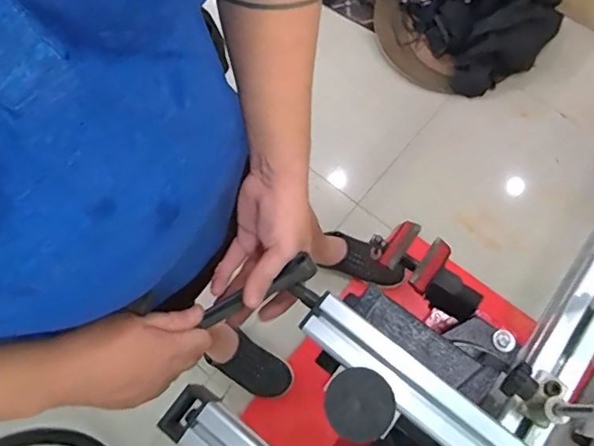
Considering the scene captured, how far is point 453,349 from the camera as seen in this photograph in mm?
496

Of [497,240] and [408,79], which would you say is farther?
[408,79]

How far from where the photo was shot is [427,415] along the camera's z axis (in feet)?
1.33

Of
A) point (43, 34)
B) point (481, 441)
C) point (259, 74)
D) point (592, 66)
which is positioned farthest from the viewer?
point (592, 66)

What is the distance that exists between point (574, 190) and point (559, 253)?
0.20 meters

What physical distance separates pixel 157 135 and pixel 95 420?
1.20 m

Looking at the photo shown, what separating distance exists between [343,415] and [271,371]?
0.98 m

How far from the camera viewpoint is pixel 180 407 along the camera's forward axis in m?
0.44

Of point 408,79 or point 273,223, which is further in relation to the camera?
point 408,79

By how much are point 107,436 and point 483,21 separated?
149.3cm

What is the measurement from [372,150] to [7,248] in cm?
131.2

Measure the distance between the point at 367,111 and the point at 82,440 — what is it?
1.15m

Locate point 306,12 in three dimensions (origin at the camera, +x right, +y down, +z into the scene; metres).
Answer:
(0.009, -0.184, 0.445)

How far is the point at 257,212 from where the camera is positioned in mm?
536

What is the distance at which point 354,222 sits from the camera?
1.43m

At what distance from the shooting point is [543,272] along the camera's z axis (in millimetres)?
1331

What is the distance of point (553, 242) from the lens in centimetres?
135.1

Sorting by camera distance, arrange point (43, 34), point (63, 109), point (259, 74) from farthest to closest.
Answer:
point (259, 74), point (63, 109), point (43, 34)

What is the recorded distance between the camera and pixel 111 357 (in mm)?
480

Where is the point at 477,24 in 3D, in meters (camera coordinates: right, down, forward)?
(0.530, -0.582, 1.467)

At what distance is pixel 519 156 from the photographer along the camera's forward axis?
4.800ft

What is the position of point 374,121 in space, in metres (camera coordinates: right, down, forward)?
(0.235, -0.308, 1.553)

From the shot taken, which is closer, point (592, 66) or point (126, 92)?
point (126, 92)
